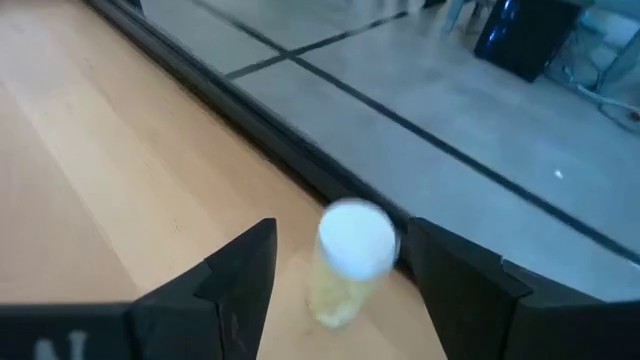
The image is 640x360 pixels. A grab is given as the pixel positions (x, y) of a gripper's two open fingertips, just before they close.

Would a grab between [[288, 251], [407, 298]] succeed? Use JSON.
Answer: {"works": true}

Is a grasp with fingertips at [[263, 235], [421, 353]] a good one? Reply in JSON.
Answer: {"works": true}

